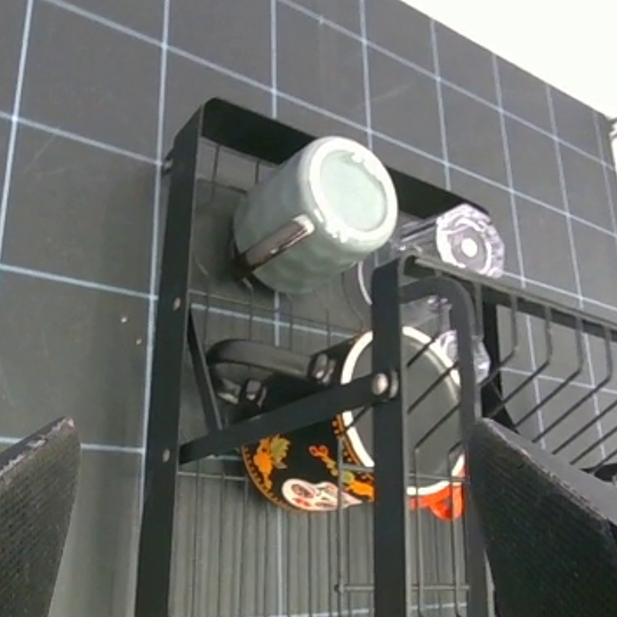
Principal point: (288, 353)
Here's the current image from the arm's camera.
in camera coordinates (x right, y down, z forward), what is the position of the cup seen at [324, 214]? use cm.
(2.3, -8.8, 43.6)
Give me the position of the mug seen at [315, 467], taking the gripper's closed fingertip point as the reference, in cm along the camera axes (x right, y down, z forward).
(1.9, 4.9, 25.2)
